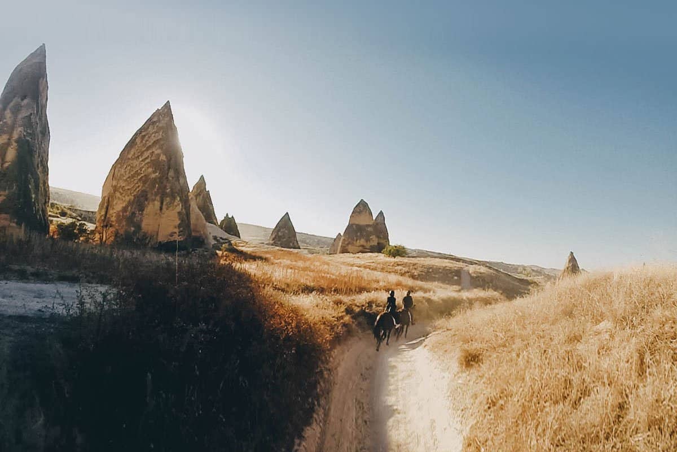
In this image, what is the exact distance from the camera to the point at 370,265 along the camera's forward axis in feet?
93.4

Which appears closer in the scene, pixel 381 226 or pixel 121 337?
pixel 121 337

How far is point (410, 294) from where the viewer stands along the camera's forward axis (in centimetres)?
1512

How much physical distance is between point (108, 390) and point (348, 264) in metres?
25.3

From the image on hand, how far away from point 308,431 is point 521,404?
10.8 feet

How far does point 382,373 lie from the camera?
27.3 feet

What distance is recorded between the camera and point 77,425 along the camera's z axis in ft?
11.9

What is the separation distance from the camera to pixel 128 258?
1151 centimetres

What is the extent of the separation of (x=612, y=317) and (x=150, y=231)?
18.8 m

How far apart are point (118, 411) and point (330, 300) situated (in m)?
8.20

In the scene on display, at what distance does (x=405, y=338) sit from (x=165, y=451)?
8935 millimetres

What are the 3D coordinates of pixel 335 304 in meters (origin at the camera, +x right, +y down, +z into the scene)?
(-0.11, 2.74, 11.61)

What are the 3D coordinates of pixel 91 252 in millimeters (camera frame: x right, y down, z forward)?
(-8190, 887, 11031)

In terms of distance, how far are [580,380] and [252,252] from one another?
982 inches

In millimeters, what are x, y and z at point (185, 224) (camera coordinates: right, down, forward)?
(-8784, -81, 19109)

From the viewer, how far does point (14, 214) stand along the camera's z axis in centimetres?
1248

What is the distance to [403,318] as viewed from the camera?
1153 cm

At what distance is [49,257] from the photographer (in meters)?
9.27

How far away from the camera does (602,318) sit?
607cm

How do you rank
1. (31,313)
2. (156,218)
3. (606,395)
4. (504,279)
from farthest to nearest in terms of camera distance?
(504,279) → (156,218) → (31,313) → (606,395)

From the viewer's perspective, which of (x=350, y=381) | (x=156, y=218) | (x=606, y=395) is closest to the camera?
(x=606, y=395)

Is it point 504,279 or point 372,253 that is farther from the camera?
point 372,253

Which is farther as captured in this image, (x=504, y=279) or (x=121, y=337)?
(x=504, y=279)
